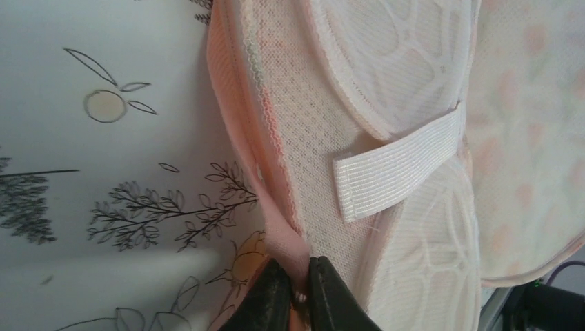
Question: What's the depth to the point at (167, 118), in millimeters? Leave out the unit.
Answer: 81

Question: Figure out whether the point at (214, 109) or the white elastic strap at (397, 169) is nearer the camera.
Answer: point at (214, 109)

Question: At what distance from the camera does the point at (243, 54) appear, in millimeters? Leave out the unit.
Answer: 90

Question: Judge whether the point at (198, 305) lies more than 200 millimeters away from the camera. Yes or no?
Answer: No.

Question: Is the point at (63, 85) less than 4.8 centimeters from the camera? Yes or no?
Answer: No.

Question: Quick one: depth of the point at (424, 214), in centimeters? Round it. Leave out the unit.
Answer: 16

